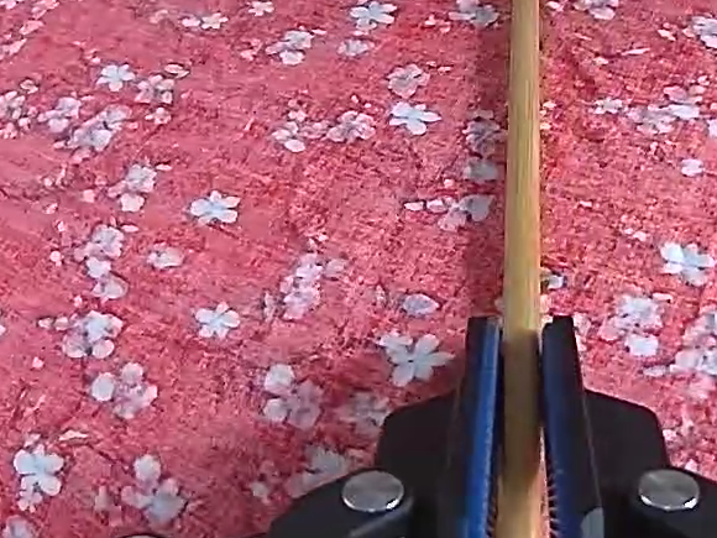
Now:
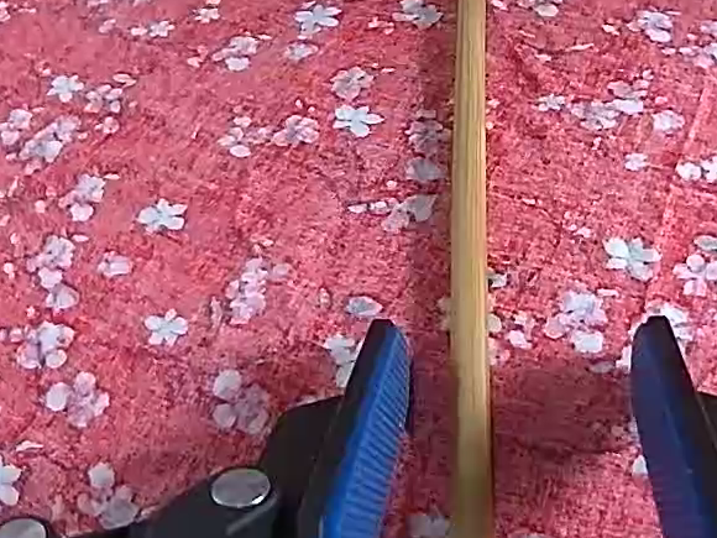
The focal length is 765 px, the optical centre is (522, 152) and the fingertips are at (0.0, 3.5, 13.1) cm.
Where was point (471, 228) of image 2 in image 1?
[523, 229]
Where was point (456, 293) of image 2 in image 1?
[508, 293]
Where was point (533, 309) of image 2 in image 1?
[588, 312]
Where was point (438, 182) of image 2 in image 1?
[495, 182]
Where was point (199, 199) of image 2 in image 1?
[252, 192]
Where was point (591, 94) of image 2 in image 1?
[647, 99]
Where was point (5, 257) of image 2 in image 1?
[52, 245]
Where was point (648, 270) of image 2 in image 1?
[703, 275]
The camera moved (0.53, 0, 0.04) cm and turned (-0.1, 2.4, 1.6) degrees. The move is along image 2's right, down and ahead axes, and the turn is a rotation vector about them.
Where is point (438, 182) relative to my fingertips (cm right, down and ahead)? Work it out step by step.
Same point in image 1: (495, 182)
Lens distortion: small
Corrected for the turn = (495, 182) rotated by (0.1, -2.4, -1.6) degrees = (464, 182)
Shift in x = 464 - 438 = 26 px
Pixels from centre = 464 - 522 = -58 px
Depth = (focal length · move right - pixels from centre · move ahead) / shift = (765 · 0.53 - (-58) · 0.04) / 26 = (405.45 - (-2.32)) / 26 = 407.77 / 26 = 15.7 cm
Right of the camera = (x - centre x) · depth / focal length = (438 - 522) · 15.7 / 765 = -1.7 cm
Down from the camera = (y - centre y) · depth / focal length = (182 - 152) · 15.7 / 765 = 0.6 cm
From the fingertips = (right, down, depth) - fingertips = (-1.7, 0.6, 15.7) - (0.0, 3.5, 13.1) = (-1.7, -2.9, 2.6) cm
Is that point where the fingertips would close? no
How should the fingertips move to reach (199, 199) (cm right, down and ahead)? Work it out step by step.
Same point in image 1: (252, 192)
Lens distortion: too large to triangulate
Depth by eye ≈ 14.9 cm
Right of the camera ≈ -6.7 cm
Down from the camera ≈ 1.0 cm
From the fingertips = (right, down, depth) - fingertips = (-6.7, 1.0, 14.9) - (0.0, 3.5, 13.1) = (-6.7, -2.5, 1.8) cm
Is that point where the fingertips would close? no
